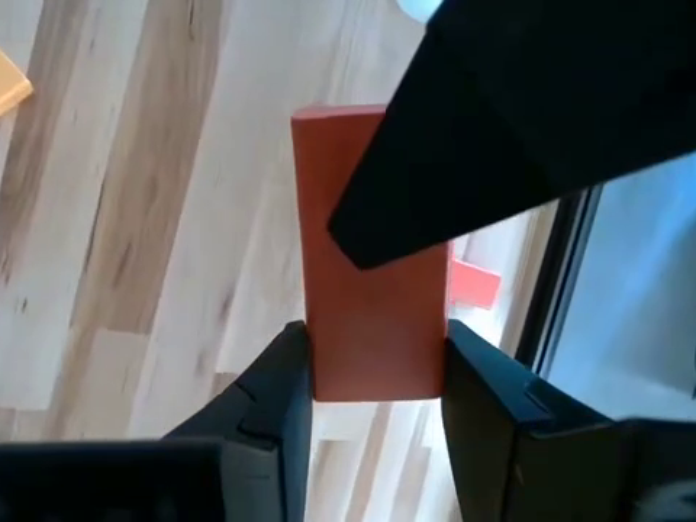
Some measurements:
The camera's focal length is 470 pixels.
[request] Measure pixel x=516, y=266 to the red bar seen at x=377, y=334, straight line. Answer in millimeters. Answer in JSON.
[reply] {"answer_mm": 361}
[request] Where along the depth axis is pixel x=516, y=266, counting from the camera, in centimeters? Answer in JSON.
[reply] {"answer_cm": 42.5}
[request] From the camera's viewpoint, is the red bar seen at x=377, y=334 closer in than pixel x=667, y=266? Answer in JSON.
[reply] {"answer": true}
